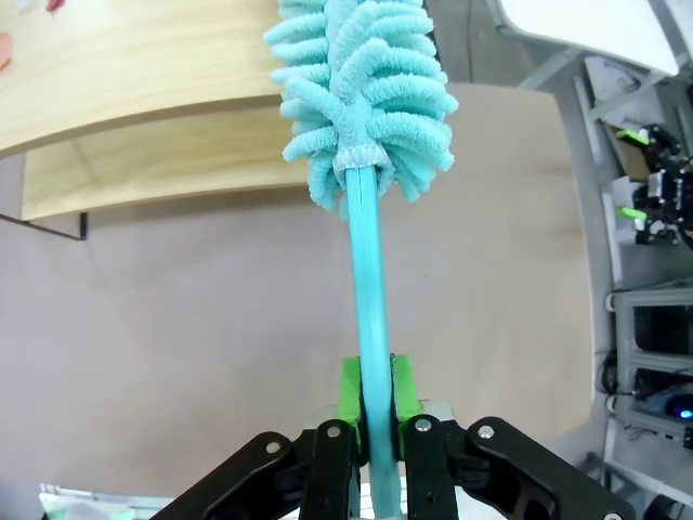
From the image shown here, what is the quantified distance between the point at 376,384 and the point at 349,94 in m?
0.089

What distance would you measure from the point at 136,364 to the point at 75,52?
1.422 ft

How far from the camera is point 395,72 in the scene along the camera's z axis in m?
0.115

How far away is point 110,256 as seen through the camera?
49.3 centimetres

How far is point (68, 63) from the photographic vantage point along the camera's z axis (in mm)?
177

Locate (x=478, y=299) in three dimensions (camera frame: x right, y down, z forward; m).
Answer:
(0.191, 0.048, 0.568)

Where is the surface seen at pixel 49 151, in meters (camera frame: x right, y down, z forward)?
(-0.341, -0.131, 0.337)

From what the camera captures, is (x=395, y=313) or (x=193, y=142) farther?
(x=395, y=313)

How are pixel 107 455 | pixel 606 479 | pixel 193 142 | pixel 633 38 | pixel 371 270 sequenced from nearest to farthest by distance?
1. pixel 371 270
2. pixel 193 142
3. pixel 107 455
4. pixel 633 38
5. pixel 606 479

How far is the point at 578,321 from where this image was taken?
596mm

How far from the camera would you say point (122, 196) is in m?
0.349

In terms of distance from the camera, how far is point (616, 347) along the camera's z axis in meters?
1.642

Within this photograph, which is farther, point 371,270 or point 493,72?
point 493,72

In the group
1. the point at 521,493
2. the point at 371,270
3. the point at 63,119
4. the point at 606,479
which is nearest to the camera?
the point at 521,493

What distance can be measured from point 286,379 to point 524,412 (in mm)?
385

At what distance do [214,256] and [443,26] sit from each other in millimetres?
1724

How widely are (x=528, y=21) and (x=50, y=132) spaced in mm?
821

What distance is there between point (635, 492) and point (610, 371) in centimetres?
64.9

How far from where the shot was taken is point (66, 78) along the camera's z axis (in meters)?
0.177

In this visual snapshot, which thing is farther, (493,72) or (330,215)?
(493,72)

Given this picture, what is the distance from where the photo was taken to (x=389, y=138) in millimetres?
117

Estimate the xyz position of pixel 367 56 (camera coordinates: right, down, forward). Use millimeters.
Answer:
(5, -63, 107)

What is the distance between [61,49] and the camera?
17.6 centimetres
